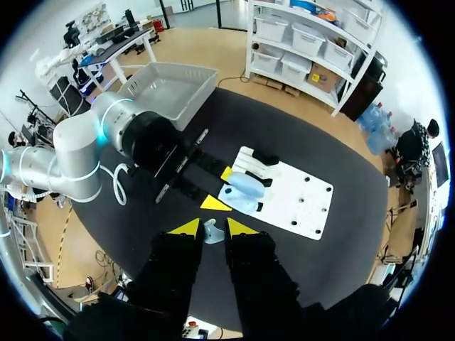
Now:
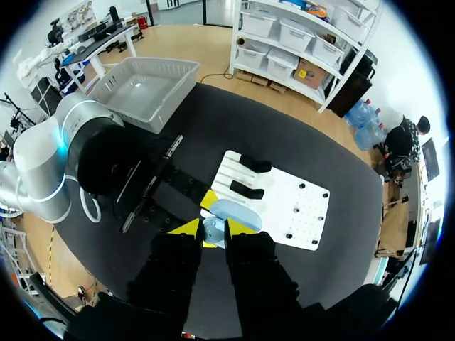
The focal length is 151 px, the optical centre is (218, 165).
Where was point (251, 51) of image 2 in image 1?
[265, 55]
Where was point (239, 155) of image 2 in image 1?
[252, 150]
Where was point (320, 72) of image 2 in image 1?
[333, 75]
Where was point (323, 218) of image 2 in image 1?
[326, 210]
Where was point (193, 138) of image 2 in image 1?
[214, 135]
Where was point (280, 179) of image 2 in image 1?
[287, 172]
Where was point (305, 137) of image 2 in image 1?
[311, 137]
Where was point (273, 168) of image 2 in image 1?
[280, 162]
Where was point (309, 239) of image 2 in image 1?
[313, 228]
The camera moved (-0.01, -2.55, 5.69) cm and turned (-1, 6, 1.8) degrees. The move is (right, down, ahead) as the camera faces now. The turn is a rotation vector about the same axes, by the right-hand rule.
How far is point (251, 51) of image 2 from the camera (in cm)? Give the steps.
Match in image 1: (265, 55)
Lens distortion: too large to triangulate
Depth by eye ≈ 115.0 cm
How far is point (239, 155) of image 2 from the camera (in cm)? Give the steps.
Match in image 1: (252, 150)
Lens distortion: small
Corrected for the turn = (252, 150) rotated by (1, -6, -1.8) degrees = (235, 147)
Shift in y = 147 - 155 = -8 px, too small to triangulate
Depth by eye ≈ 33.8 cm
